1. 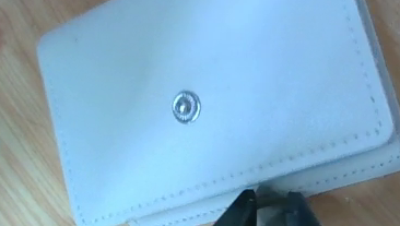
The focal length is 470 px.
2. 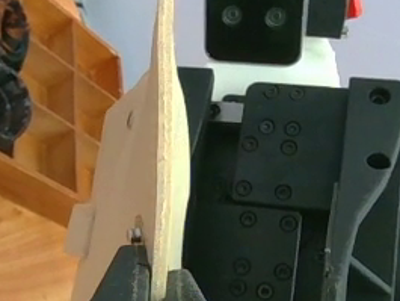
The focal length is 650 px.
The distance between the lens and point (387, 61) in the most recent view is 32 in.
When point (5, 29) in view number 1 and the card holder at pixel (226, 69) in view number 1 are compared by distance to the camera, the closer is the card holder at pixel (226, 69) in view number 1.
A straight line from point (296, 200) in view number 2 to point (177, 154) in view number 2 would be 4 in long.
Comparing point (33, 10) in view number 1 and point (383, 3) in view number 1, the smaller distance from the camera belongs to point (383, 3) in view number 1.
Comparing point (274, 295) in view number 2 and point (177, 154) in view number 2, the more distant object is point (274, 295) in view number 2.
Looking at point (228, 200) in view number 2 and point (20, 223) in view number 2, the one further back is point (20, 223) in view number 2.
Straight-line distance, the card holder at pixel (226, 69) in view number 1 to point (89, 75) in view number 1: 2 in.
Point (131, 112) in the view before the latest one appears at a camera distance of 6 in.
